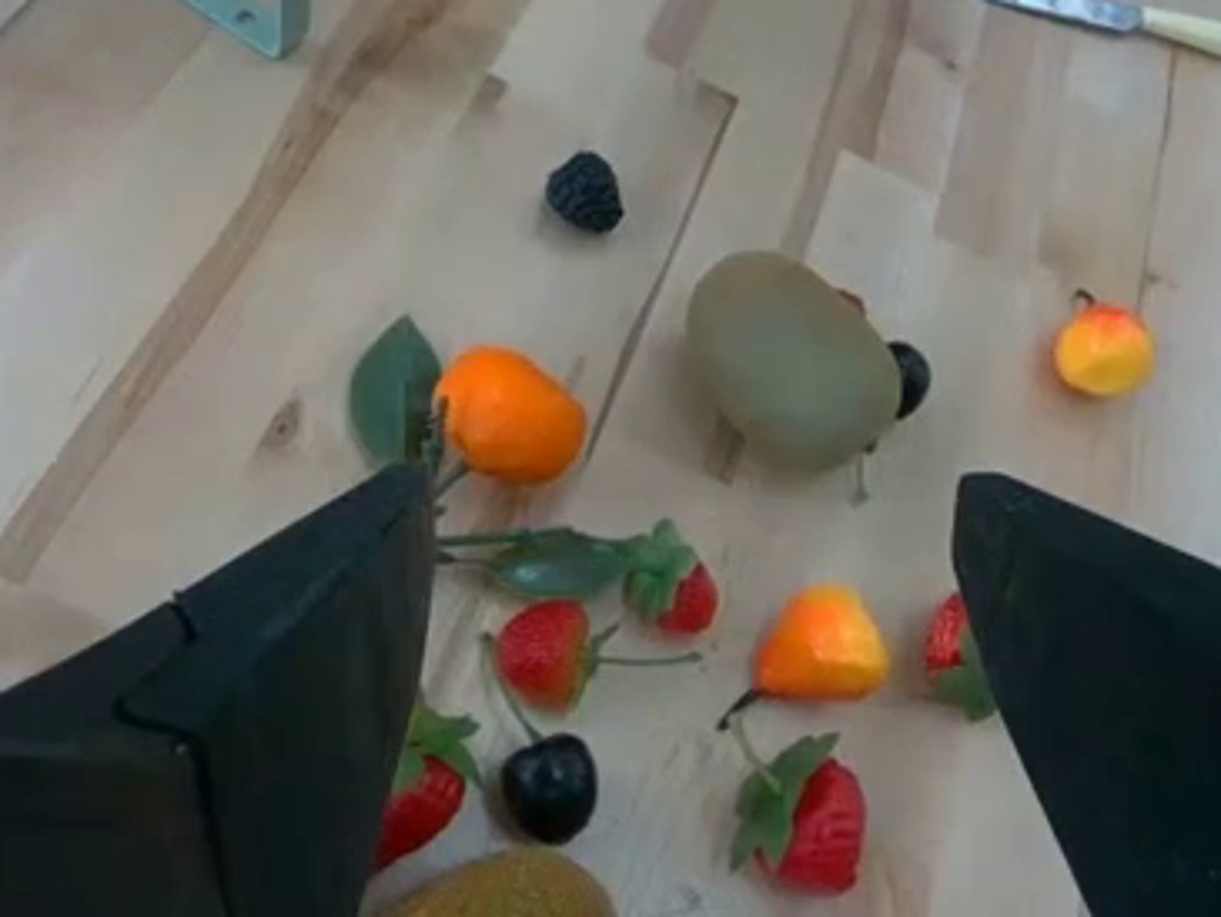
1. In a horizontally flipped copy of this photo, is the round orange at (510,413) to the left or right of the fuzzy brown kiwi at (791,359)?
right
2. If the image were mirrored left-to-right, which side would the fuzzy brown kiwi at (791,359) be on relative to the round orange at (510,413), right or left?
left
